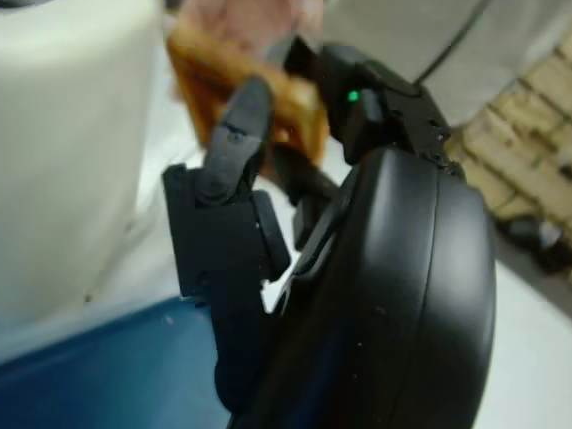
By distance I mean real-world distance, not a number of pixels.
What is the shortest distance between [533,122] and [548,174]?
434 millimetres

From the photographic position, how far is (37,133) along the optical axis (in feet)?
0.307

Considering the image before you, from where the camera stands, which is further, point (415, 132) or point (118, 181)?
point (118, 181)

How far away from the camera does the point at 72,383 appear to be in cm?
15.2

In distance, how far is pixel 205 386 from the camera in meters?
0.181

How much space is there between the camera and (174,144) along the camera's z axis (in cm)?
30.7

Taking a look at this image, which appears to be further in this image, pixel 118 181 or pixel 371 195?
pixel 118 181

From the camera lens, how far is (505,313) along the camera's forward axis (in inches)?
16.05

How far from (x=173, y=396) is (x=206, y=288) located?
14.0 centimetres

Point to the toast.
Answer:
[211,72]

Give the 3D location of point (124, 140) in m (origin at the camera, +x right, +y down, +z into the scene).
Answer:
(-0.076, -0.035, 0.142)

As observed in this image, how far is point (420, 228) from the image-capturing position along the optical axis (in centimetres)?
6.7

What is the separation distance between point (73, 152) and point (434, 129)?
5.12 inches

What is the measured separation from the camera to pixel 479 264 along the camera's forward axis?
0.218ft

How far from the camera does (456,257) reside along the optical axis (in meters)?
0.066

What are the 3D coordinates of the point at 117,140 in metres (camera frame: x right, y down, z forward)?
(-0.076, -0.033, 0.135)

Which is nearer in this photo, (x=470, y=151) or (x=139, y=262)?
(x=139, y=262)

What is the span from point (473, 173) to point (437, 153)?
2981mm
